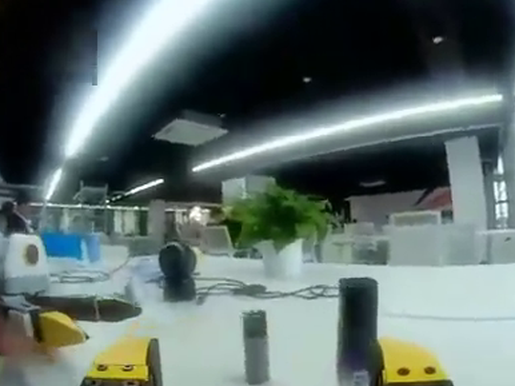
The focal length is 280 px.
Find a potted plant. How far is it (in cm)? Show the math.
Pixel: (279, 217)
Edge pixels: (255, 248), (313, 198)
Size in the image = √((313 − 255)² + (248 − 198)²) = 77 px
True size ≈ 26.6 cm
Depth = focal length × true size ÷ size in the image = 280 × 26.6 ÷ 77 = 96.7 cm
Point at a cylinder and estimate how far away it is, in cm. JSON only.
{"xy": [255, 327], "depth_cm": 26.7}
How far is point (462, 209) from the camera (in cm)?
414.9
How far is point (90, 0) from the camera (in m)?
1.403
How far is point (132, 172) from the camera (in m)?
5.216
